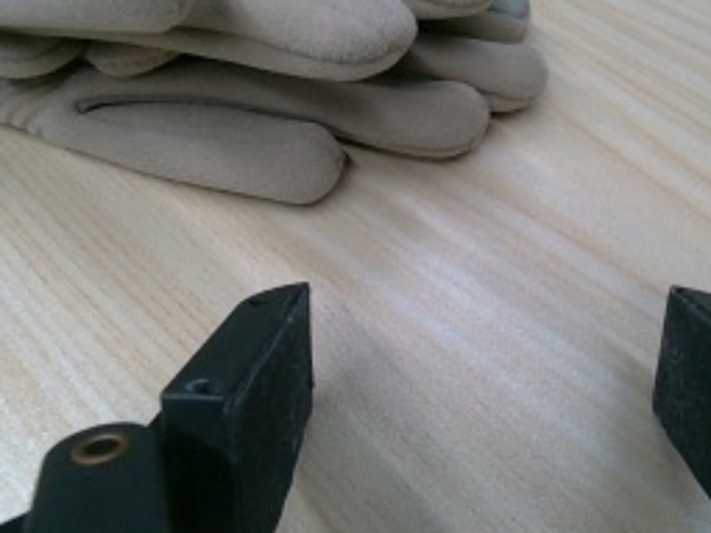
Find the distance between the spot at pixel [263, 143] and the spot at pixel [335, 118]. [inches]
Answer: I get 0.7 inches.
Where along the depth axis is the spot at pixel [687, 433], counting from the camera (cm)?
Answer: Looks like 8.0 centimeters.
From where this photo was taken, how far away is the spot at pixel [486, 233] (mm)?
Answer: About 123 millimeters.
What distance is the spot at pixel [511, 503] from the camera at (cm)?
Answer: About 9.7 centimeters.
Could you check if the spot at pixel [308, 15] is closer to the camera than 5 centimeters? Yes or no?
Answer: no
